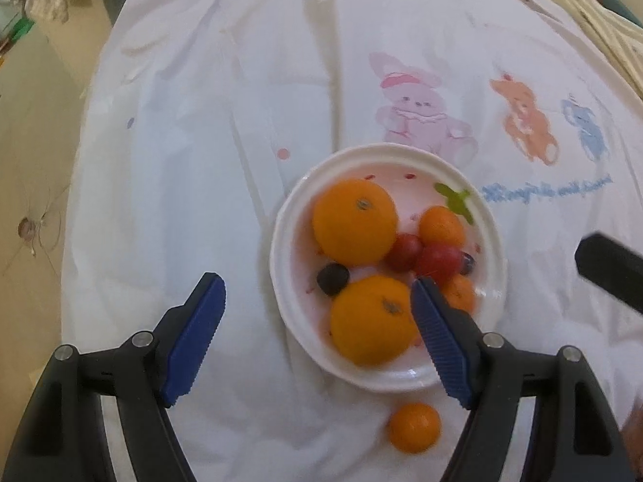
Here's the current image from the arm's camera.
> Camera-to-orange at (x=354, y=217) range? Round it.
About 0.19 meters.
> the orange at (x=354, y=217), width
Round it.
About 0.06 meters, judging by the image.
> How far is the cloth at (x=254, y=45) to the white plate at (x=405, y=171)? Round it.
About 0.21 meters.
